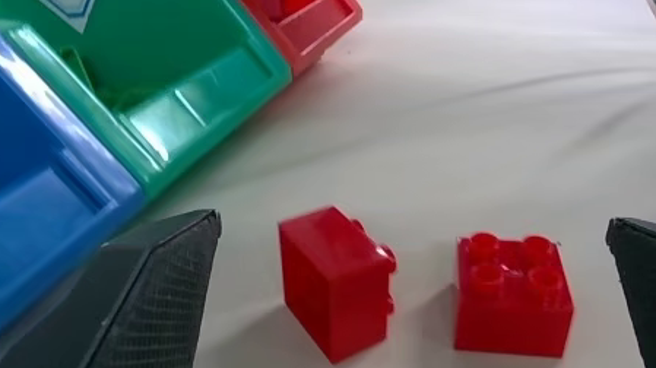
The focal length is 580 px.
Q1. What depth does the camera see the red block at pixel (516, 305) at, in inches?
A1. 6.3 in.

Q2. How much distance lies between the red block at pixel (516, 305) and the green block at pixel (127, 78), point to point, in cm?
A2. 24.3 cm.

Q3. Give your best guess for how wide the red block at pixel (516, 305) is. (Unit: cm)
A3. 3.1 cm.

